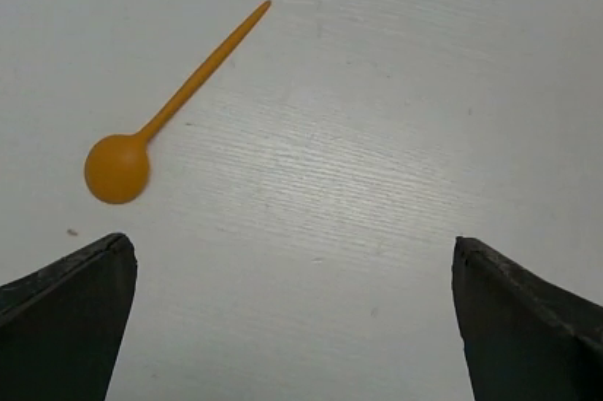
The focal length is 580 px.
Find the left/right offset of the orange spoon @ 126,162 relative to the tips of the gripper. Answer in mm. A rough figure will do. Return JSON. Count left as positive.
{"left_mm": 113}
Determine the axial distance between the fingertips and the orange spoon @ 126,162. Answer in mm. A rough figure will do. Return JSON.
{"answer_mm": 158}
